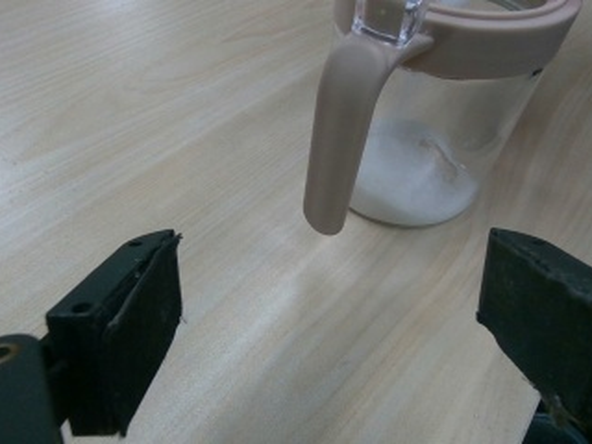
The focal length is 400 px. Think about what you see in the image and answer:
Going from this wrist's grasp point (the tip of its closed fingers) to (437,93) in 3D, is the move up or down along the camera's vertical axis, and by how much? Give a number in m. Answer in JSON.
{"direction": "up", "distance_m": 0.050}

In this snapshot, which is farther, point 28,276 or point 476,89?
point 28,276

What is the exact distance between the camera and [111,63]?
25.5 cm

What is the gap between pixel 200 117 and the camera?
22.3 cm

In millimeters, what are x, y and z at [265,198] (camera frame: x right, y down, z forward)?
(-14, -11, 187)

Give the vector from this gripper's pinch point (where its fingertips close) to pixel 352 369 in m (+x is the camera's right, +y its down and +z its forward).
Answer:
(0.008, 0.044, 0.026)

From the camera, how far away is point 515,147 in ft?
0.726

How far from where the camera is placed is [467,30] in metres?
0.111

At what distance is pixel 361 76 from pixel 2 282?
0.149 m

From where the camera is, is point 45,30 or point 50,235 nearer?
point 50,235

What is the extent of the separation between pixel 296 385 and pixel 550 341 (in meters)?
0.084

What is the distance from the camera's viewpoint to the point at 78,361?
63mm

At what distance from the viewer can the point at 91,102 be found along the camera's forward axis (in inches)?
8.91

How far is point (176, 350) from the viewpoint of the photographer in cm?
13.9

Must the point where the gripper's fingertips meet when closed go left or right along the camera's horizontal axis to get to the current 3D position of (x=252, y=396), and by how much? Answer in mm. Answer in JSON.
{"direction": "left", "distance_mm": 25}

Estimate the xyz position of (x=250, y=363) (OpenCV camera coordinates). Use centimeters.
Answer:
(-1.6, 4.9, 13.8)

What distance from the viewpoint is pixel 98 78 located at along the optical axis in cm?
24.2

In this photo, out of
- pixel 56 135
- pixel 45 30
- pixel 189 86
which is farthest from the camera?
pixel 45 30

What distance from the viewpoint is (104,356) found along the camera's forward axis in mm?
63

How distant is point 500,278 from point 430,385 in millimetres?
68

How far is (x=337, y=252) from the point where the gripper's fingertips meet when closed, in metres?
0.058

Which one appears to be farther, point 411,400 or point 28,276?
point 28,276

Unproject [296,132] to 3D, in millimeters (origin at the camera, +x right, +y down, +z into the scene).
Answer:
(1, -49, 219)

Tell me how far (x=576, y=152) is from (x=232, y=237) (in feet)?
0.642

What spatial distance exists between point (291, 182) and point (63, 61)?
0.176 m

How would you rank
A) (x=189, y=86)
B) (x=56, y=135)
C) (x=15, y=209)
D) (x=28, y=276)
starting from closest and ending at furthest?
1. (x=28, y=276)
2. (x=15, y=209)
3. (x=56, y=135)
4. (x=189, y=86)

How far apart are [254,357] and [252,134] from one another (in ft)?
0.400
